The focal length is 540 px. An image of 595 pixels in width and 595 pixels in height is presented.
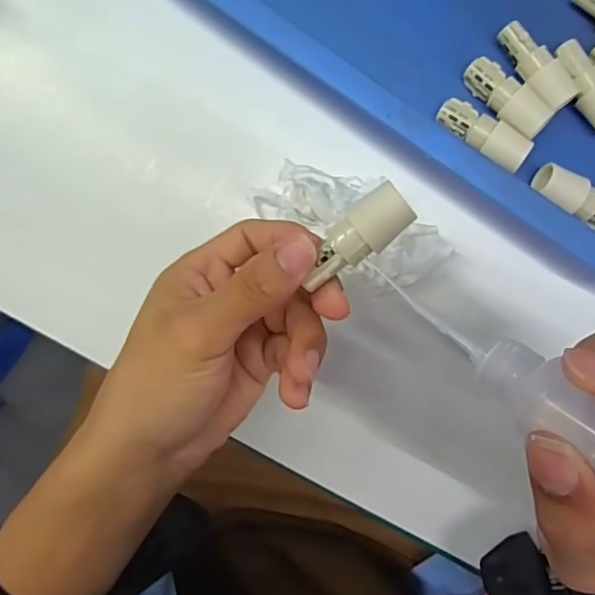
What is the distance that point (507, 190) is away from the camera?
0.261 meters

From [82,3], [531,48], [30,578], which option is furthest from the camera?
[82,3]

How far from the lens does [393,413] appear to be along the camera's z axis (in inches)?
12.61

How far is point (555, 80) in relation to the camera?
27.4 cm

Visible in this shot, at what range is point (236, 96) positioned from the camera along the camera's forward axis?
1.036ft

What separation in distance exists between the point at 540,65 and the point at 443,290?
0.446 feet

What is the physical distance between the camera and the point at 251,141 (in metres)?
0.319

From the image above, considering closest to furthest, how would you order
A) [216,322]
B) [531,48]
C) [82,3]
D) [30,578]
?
[216,322] → [30,578] → [531,48] → [82,3]

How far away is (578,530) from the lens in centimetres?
15.1

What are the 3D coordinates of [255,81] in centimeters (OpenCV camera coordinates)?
(-2.4, -12.8, 31.2)

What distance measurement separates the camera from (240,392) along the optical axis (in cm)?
25.2

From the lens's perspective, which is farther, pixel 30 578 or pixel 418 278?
pixel 418 278

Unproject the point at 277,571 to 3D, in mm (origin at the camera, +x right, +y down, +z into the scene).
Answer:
(-12, 188, 397)

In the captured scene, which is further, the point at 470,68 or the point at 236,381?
the point at 470,68

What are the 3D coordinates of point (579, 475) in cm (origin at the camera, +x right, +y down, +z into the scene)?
(7.8, 4.9, 14.7)

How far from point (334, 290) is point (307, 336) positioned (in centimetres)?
2.1

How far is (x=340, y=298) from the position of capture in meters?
0.221

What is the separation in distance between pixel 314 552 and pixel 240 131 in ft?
1.032

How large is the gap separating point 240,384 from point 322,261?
0.072 m

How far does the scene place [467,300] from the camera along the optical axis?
0.315m

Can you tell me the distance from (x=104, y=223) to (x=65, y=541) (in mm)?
186

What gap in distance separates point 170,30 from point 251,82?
0.057m

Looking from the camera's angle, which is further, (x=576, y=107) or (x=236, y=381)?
(x=576, y=107)
